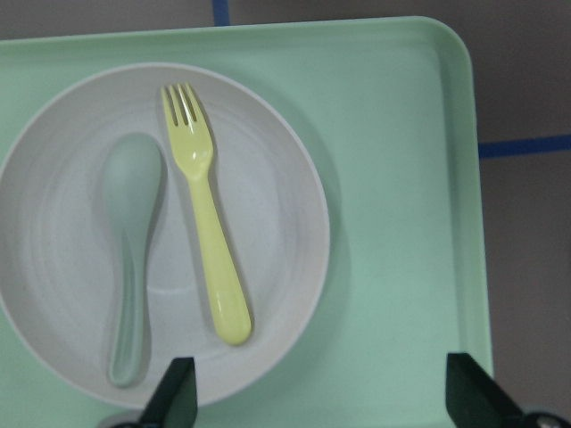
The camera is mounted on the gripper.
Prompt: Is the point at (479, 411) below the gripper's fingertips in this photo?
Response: Yes

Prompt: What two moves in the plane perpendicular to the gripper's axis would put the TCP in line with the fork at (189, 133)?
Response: Left 74 millimeters, then up 98 millimeters

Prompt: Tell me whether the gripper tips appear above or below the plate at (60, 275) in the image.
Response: Below

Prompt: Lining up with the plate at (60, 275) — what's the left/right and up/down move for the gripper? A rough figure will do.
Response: Left 160 millimeters, then up 7 millimeters

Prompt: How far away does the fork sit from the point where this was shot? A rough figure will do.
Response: About 260 millimeters

